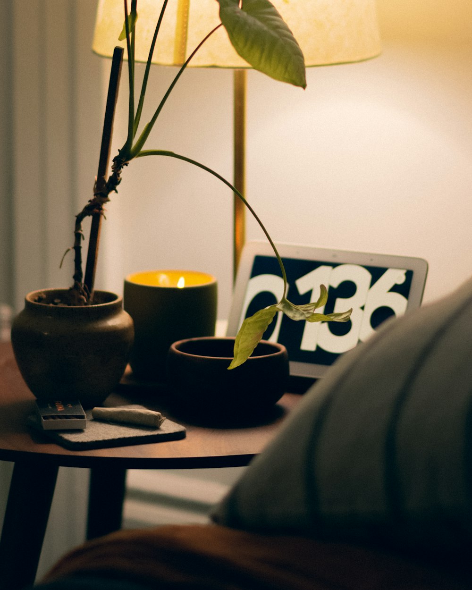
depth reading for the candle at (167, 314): 39.2 inches
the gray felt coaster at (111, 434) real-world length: 4.9 inches
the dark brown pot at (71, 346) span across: 3.9 inches
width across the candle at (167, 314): 3.6 inches
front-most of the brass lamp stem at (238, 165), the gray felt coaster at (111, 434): the gray felt coaster
